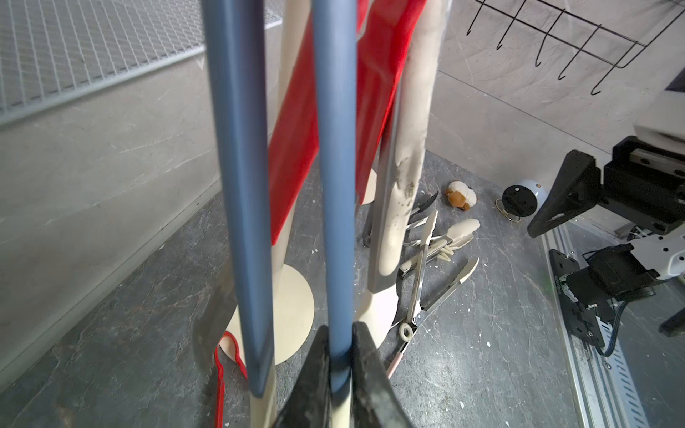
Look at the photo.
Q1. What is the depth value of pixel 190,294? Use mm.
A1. Depth: 343 mm.

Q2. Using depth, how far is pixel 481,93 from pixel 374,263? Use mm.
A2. ~689 mm

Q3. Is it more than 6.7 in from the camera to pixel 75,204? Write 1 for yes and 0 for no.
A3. 1

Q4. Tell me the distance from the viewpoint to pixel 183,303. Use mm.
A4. 334 mm or so.

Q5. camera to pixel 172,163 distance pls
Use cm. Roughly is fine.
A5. It's 37 cm away.

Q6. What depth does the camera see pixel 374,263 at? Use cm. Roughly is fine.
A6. About 13 cm from the camera.

